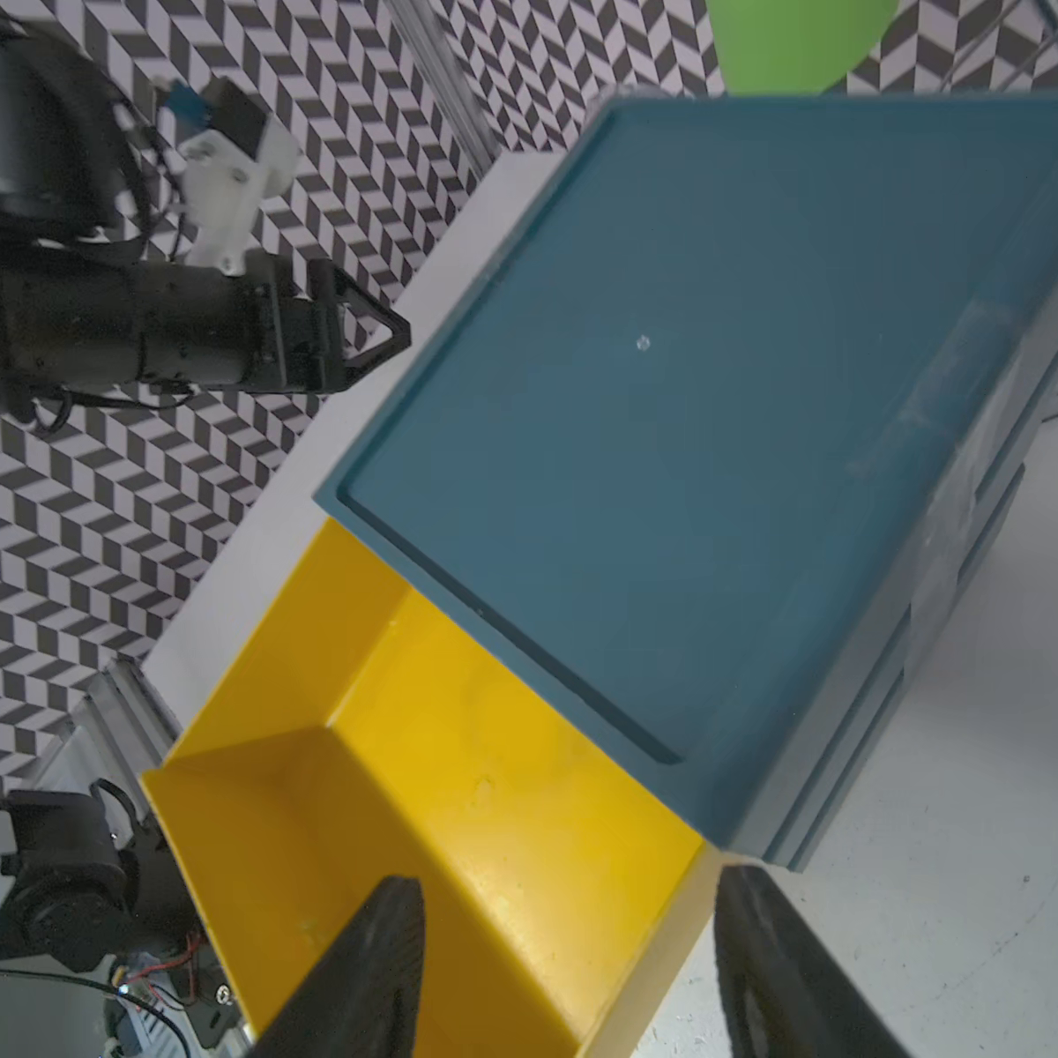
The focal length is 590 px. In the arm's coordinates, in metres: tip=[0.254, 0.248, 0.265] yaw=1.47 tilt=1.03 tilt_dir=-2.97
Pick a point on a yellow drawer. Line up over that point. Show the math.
Yellow drawer: pixel (465, 823)
Spot straight below the gripper: (666, 897)
Error right in the picture: about -0.086 m
Error up in the picture: about 0.023 m
Picture right, in the arm's axes = (cos(yaw), sin(yaw)) = (cos(1.47), sin(1.47)) = (0.101, 0.995)
Picture up, in the arm's axes = (-sin(yaw), cos(yaw)) = (-0.995, 0.101)
Move = error right * picture right + error up * picture up = -0.086 * (0.101, 0.995) + 0.023 * (-0.995, 0.101) = (-0.032, -0.083) m
Goal = tip + move = (0.254, 0.248) + (-0.032, -0.083) = (0.222, 0.165) m
Distance to move = sqrt((-0.032)^2 + (-0.083)^2) = 0.089 m
Lined up before moving (within 0.02 m)? 0.089 >= 0.02, so no
